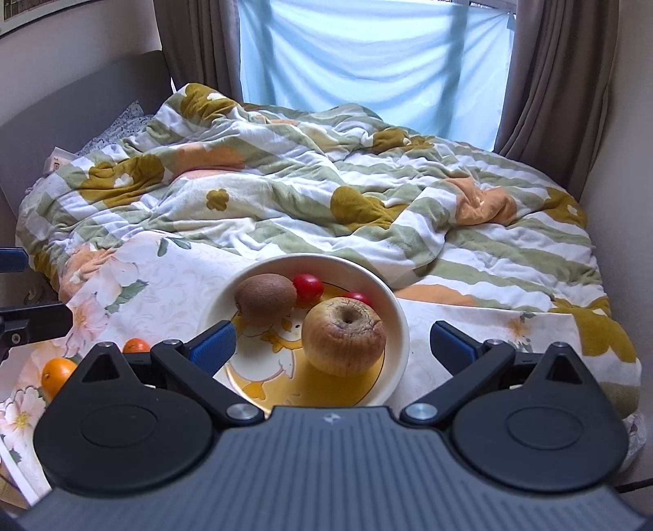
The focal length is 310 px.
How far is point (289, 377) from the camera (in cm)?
26.4
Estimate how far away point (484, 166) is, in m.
0.957
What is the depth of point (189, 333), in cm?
29.9
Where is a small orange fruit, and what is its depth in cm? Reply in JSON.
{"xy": [139, 343], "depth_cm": 25.6}
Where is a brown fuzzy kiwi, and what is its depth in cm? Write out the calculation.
Position in the image: (266, 297)
Endpoints: (239, 311), (293, 284)
Apparent size = sqrt((293 - 239)^2 + (311 - 284)^2) = 60 px
True size ≈ 6.0 cm
Distance = focal length * true size / apparent size = 310 * 6.0 / 60 = 31.0 cm
